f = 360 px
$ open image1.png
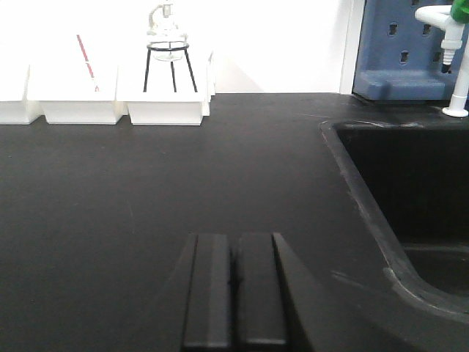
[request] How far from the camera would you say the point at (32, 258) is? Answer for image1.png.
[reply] 36.4 cm
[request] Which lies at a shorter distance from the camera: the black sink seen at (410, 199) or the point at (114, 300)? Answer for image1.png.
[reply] the point at (114, 300)
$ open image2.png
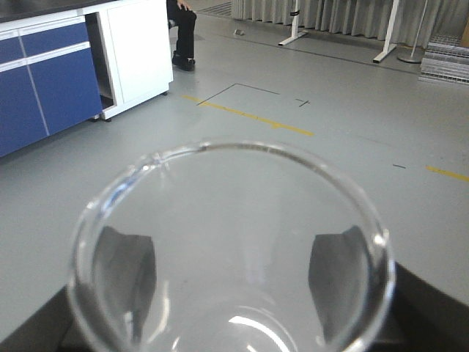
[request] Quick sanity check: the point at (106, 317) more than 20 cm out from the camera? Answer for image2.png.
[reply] no
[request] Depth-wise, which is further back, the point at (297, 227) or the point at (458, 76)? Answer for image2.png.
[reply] the point at (458, 76)
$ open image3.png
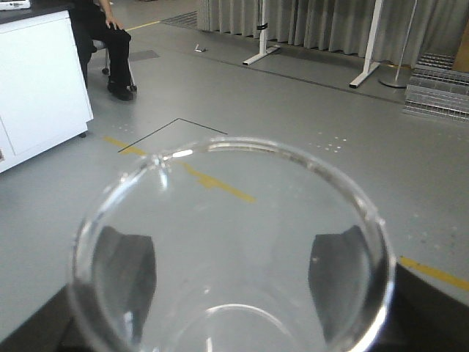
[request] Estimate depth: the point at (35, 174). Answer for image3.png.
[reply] 200.2 cm
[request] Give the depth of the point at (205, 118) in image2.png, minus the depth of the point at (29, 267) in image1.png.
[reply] 221.3 cm
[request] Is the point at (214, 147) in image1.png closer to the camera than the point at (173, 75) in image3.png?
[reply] yes
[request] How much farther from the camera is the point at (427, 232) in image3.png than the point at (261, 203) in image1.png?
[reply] 118.3 cm
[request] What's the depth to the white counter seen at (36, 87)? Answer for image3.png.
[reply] 198.4 cm
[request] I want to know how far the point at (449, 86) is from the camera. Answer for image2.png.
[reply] 307.7 cm
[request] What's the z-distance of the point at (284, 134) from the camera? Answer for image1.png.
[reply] 64.7 cm
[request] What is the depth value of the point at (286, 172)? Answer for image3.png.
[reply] 11.5 cm
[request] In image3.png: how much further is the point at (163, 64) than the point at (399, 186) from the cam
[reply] 159.4 cm
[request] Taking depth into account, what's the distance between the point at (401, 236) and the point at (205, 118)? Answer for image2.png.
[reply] 147.9 cm
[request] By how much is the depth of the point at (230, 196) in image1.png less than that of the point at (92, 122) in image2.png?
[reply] 205.3 cm
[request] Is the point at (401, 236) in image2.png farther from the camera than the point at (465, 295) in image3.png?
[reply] yes
